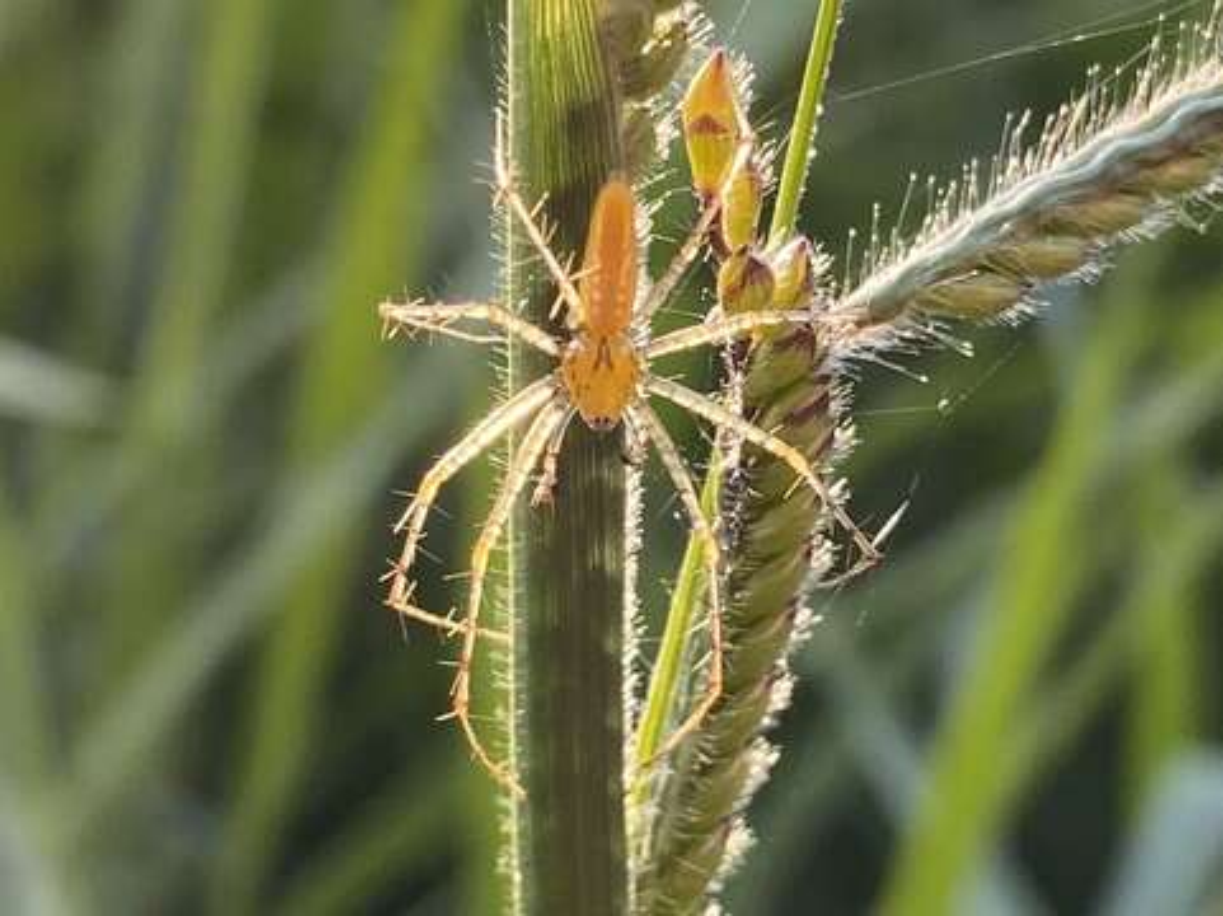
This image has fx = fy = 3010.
**Question:** would the spider be more than 0.01 m across
**Answer:** Yes.

**Question:** From this vantage point, how far off is the plant bud seen at (713, 123)?
**Answer:** Approximately 0.106 m.

**Question:** For the log: distance between the plant bud seen at (713, 123) and the spider seen at (588, 395)?
**Answer:** Approximately 0.015 m.

